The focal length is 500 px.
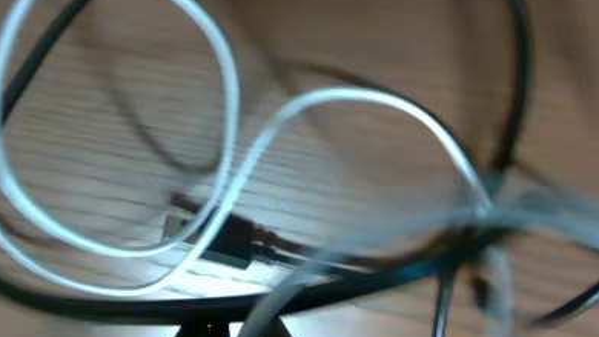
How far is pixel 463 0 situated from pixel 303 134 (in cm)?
7.0

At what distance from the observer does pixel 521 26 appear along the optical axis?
18.0 cm

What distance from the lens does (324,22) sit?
17.1cm

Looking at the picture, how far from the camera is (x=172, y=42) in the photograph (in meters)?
0.17

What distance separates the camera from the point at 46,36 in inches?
6.32

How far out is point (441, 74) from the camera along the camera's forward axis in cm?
18.2

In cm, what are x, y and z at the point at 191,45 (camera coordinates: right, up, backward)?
(-3.7, 4.2, -16.8)

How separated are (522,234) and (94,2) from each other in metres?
0.18

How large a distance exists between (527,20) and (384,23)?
49 millimetres

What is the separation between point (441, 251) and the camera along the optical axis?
0.665ft

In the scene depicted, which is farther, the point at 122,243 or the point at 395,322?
the point at 395,322

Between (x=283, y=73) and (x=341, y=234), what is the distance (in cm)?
6.6

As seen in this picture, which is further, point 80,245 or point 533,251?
point 533,251

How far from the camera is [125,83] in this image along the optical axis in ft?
0.55

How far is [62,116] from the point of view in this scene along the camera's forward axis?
0.555 feet

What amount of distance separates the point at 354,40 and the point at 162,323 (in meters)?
0.13

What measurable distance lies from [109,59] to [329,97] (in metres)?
0.08

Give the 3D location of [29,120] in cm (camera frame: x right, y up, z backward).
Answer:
(-9.7, 1.7, -16.8)

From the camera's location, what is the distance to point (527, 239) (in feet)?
0.67

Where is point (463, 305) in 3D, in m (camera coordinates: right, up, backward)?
(0.065, -0.055, -0.211)
